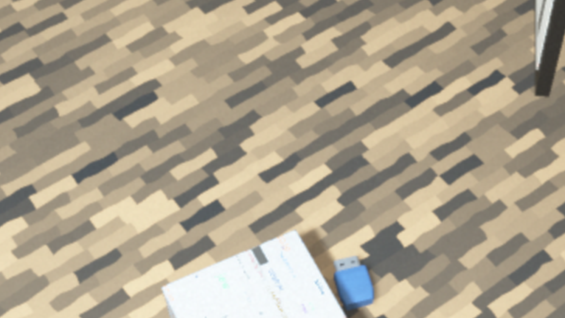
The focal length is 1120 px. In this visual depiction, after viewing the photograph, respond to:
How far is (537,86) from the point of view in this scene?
58.5 cm

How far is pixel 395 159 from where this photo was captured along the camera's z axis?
2.256 feet

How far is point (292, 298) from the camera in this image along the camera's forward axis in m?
0.594

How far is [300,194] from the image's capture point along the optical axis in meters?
0.675

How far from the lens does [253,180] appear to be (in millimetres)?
683

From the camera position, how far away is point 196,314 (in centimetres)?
59.2

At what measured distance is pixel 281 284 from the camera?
59.9 cm
